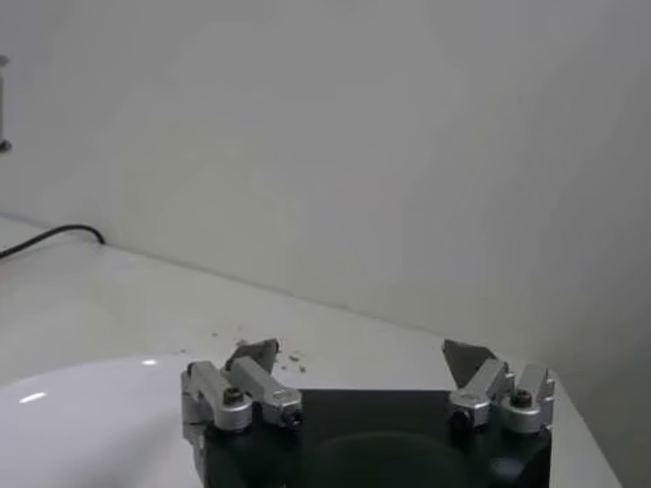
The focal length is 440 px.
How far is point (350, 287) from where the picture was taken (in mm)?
560

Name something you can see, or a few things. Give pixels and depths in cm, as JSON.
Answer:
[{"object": "white plate", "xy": [72, 426], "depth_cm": 27.5}]

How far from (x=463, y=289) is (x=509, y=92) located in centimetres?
23.3

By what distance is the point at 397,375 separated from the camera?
43.0 centimetres

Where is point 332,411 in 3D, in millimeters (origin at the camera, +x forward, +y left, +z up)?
(152, -2, -59)

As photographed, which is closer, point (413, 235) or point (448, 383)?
point (448, 383)

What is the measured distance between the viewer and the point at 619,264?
1.569 feet

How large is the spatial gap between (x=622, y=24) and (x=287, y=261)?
45.6cm

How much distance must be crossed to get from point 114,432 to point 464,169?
42.1 cm

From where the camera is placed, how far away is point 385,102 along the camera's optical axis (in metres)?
0.503

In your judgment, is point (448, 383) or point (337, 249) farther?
point (337, 249)

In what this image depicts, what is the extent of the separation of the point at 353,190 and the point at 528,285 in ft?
0.783

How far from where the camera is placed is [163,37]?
0.556 metres

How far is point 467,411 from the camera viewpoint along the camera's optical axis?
0.473 feet

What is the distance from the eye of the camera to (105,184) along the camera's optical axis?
2.011ft

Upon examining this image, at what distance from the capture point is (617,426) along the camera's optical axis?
520mm

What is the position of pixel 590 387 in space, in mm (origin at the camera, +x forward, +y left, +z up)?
(516, -326, -177)
